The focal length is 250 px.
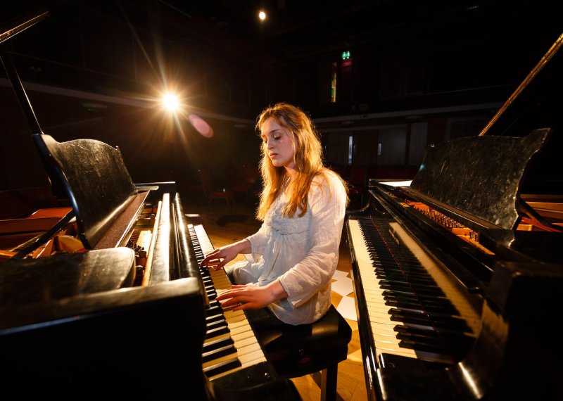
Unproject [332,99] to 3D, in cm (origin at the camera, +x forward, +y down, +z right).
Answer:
(1273, -508, 257)

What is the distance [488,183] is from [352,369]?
5.78ft

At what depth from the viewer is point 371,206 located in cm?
281

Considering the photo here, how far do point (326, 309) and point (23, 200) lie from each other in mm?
3983

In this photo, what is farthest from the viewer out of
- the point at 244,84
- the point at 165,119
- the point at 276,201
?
the point at 244,84

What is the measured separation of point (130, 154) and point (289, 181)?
10.9 metres

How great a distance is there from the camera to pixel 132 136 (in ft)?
34.7

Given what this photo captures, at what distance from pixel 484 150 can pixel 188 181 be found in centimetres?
1280

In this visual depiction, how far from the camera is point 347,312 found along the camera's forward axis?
282 centimetres

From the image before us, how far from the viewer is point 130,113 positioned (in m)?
9.97

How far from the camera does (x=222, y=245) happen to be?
5.01 meters

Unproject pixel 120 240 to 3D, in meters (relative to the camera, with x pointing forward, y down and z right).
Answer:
(1.05, 0.17, -0.67)

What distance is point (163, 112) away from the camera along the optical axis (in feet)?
34.7

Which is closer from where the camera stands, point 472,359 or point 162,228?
point 472,359

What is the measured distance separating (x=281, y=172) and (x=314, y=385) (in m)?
1.70

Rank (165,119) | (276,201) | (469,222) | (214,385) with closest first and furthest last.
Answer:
1. (214,385)
2. (469,222)
3. (276,201)
4. (165,119)

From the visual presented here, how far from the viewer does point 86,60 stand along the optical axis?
303 inches

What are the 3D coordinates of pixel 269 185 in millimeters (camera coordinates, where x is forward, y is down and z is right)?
(2215, -132, -108)

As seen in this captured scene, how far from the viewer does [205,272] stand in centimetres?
170

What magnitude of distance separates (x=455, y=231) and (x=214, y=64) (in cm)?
1246

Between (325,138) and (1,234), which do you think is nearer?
(1,234)

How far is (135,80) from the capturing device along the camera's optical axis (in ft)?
28.3

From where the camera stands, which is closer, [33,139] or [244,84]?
[33,139]
